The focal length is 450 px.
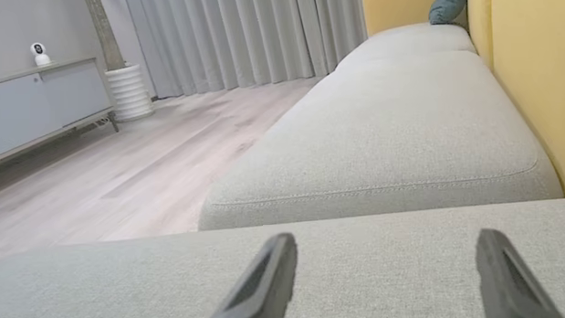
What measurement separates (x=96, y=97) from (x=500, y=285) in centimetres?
348.5

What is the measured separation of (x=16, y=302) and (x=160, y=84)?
4149 mm

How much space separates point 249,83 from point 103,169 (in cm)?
196.6

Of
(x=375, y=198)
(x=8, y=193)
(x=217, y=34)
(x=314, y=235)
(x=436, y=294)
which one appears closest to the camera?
(x=436, y=294)

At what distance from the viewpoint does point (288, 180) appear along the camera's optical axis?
703 millimetres

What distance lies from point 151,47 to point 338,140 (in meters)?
3.893

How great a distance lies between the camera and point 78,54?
3.571m

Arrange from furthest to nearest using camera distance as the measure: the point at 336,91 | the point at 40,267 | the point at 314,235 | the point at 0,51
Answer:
the point at 0,51, the point at 336,91, the point at 40,267, the point at 314,235

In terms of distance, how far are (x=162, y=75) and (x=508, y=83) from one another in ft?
12.351

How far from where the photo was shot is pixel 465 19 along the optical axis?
228.5 cm

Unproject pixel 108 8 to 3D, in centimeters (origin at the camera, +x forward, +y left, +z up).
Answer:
(395.4, 130.4, 114.0)

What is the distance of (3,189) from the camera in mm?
2617

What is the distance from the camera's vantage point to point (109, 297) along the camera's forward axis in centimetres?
42.8

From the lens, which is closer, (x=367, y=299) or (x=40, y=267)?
(x=367, y=299)

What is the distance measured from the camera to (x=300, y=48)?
4.000 metres

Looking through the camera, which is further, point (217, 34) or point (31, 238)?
point (217, 34)

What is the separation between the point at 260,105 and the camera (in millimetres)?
3261

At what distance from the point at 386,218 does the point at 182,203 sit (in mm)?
1403

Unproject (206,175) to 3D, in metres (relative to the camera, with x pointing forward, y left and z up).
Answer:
(2.010, 0.308, -0.076)

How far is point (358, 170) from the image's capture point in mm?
666

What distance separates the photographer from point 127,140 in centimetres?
308.9

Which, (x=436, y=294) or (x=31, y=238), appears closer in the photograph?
(x=436, y=294)

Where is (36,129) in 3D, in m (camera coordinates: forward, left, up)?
(2.793, 1.313, 0.147)
